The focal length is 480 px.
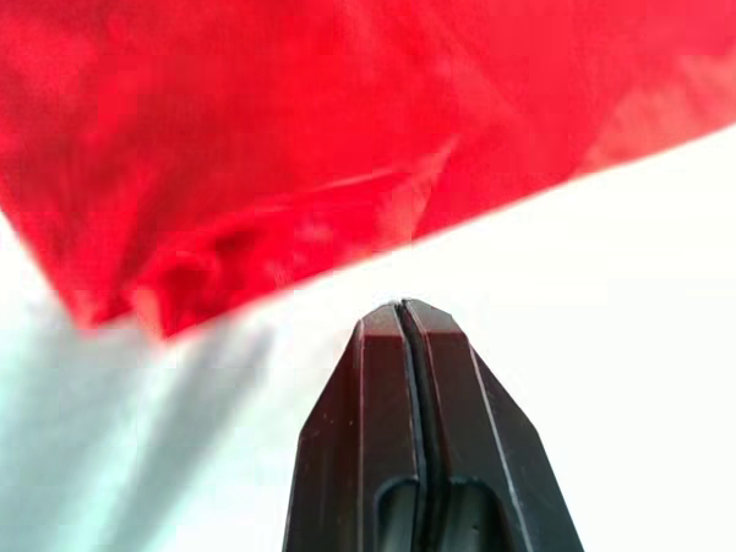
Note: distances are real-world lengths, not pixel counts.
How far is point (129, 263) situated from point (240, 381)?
39 mm

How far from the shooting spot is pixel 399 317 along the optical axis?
0.084 meters

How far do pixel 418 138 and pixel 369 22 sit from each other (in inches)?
1.16

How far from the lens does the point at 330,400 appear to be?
0.069 meters

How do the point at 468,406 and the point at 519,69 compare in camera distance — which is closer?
the point at 468,406

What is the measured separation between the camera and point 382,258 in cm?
11.6

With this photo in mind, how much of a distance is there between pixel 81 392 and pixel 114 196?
4.8 centimetres

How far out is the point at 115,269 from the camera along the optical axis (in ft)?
0.306

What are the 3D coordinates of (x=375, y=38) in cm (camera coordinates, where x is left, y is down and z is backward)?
(-0.2, -5.6, -11.1)

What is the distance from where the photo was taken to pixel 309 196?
0.110 meters

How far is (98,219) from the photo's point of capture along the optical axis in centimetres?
9.2

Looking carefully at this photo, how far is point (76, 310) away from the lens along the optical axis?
0.102 meters

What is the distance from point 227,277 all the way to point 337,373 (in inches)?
1.72

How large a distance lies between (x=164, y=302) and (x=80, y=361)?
28 millimetres

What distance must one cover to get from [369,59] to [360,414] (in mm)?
84

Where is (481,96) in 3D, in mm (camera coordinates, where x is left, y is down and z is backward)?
(-28, -44, -117)

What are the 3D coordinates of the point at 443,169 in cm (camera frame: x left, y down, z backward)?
(-1.9, -2.7, -12.0)

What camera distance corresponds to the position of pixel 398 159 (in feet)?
0.382

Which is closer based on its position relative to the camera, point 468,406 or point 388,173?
point 468,406

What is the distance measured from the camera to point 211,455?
11.8cm
